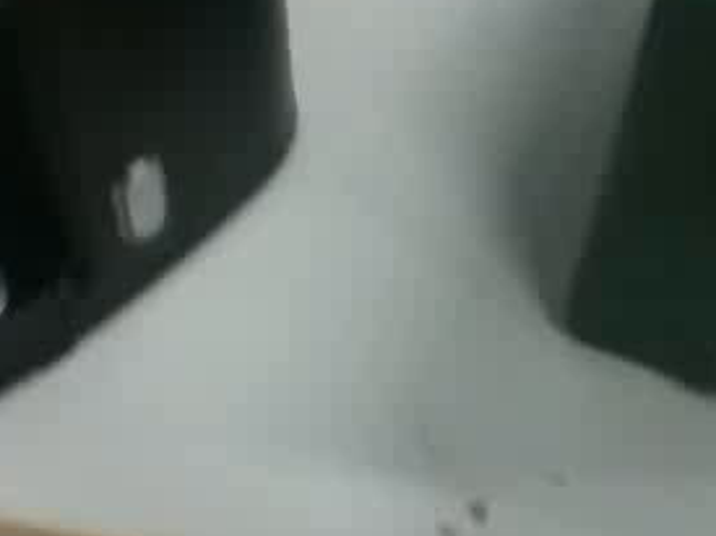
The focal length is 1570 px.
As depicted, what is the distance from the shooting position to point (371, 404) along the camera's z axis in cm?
46.1

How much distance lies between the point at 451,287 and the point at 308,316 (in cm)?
4.6

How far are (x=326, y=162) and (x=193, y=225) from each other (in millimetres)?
55

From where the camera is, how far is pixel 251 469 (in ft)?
1.466

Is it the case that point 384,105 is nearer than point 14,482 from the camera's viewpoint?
No

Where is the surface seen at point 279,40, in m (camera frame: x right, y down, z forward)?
(-0.023, -0.067, 0.475)

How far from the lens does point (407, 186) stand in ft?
1.676

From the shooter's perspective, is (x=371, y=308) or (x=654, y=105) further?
(x=371, y=308)

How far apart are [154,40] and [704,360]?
0.181m

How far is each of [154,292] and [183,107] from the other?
0.207ft

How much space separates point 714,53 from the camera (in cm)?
37.3

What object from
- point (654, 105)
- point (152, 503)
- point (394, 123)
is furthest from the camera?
point (394, 123)

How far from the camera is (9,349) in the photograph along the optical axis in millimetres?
453

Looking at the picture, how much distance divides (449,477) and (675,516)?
2.60 inches

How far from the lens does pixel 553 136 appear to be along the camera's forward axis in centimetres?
52.6

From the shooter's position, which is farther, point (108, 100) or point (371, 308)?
point (371, 308)

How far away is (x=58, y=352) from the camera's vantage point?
0.463 m

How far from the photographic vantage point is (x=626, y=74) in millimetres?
544

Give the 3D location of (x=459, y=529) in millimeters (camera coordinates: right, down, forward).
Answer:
(28, 74, 438)

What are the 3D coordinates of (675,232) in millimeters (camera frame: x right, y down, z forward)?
(86, -10, 423)

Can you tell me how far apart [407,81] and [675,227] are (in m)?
0.144

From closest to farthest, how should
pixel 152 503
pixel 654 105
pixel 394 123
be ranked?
pixel 654 105 → pixel 152 503 → pixel 394 123

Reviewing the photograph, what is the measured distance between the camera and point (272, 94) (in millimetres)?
485
